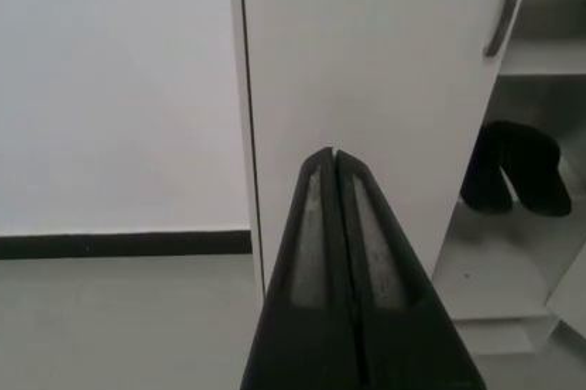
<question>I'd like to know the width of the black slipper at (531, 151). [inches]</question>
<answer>The span of the black slipper at (531, 151) from edge to edge is 3.2 in.</answer>
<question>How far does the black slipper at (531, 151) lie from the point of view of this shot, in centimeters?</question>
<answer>The black slipper at (531, 151) is at a depth of 65.8 cm.</answer>
